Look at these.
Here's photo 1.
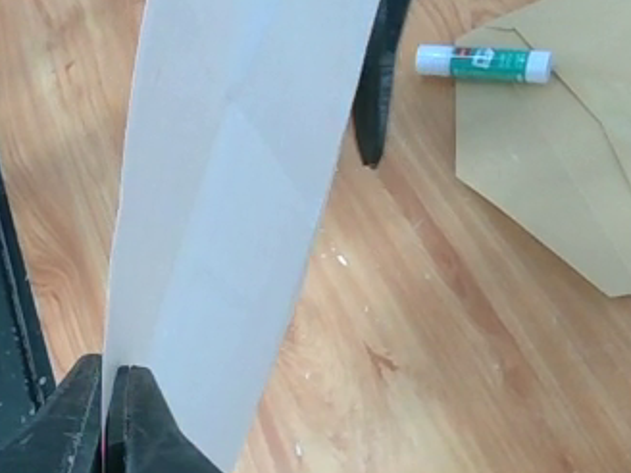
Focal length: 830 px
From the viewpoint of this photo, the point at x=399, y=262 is 20.9 inches away.
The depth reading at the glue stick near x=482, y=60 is 22.2 inches.
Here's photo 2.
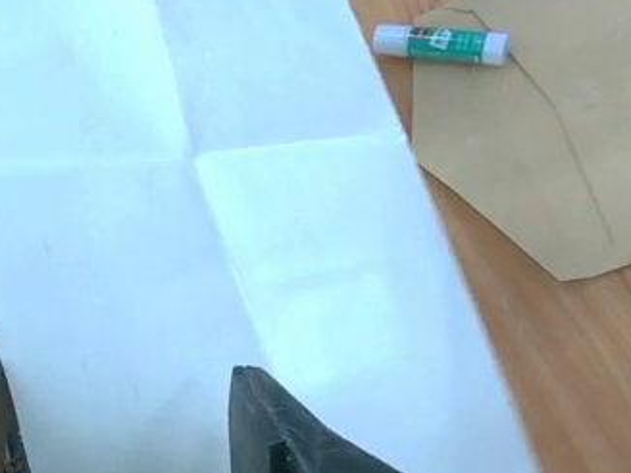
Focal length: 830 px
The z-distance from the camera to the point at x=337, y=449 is 4.0 inches.
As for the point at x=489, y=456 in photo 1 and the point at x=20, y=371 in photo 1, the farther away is the point at x=20, y=371 in photo 1.
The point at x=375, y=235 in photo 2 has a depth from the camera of 8.4 inches.
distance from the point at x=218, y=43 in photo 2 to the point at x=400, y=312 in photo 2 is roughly 3.1 inches
